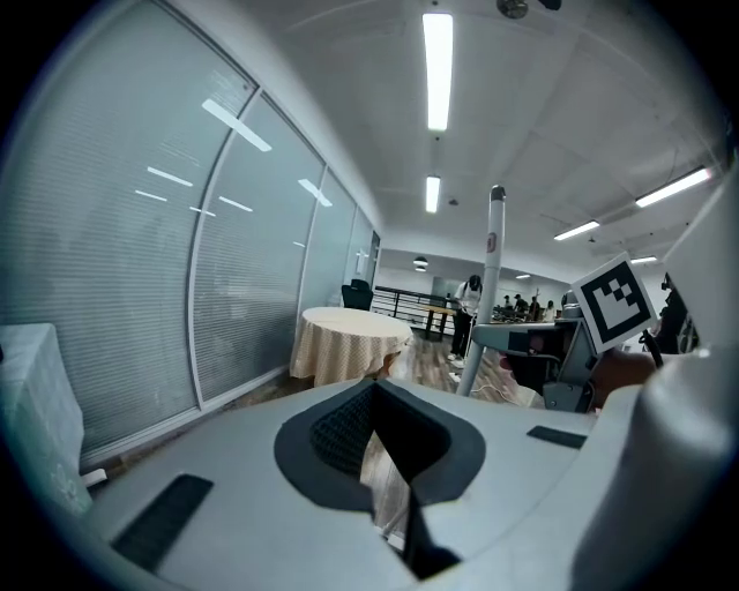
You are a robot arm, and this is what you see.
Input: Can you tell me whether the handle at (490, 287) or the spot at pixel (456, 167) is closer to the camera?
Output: The handle at (490, 287).
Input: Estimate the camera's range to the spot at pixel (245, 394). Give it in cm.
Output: ~118.0 centimetres.
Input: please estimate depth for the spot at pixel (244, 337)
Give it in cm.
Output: ~119.2 centimetres.
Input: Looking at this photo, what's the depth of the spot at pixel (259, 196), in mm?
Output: ~1060 millimetres.
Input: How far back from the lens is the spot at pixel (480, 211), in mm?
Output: ~3826 millimetres.
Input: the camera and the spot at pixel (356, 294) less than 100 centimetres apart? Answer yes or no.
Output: No.
